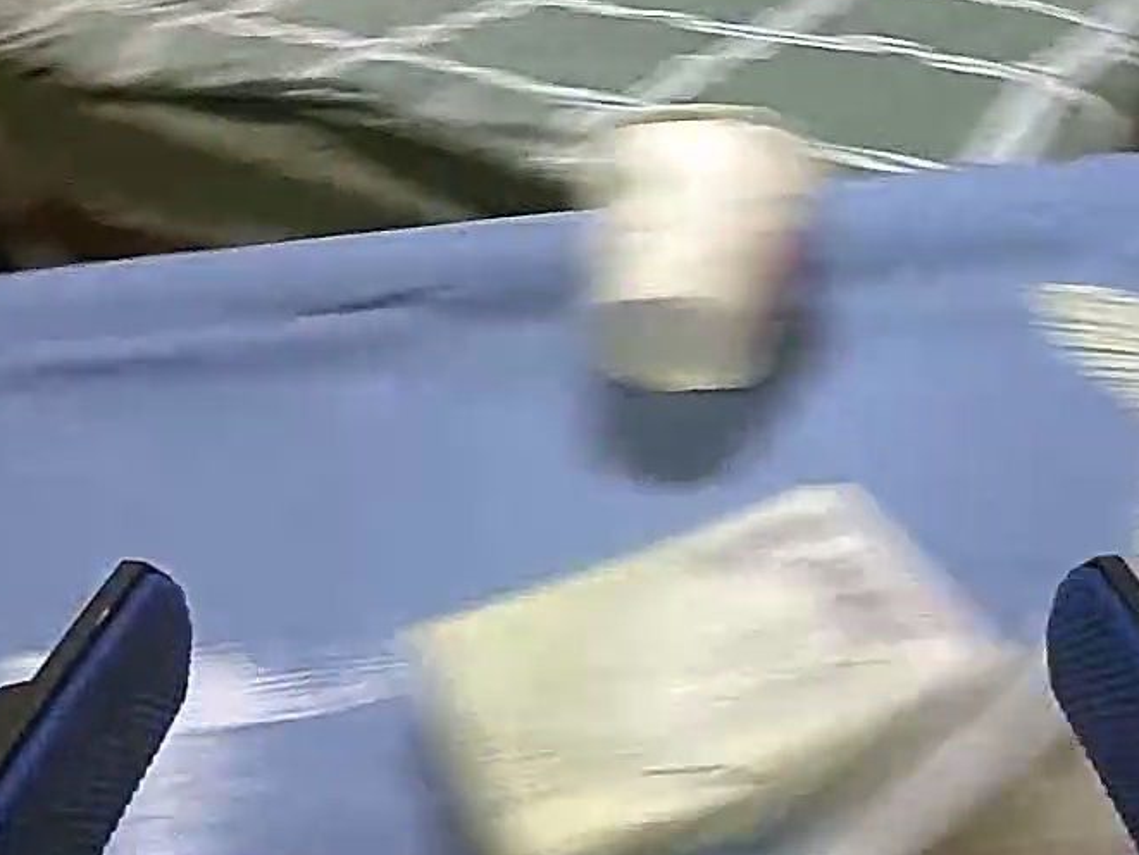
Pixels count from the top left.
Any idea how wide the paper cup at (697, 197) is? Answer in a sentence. The paper cup at (697, 197) has a width of 69 mm.
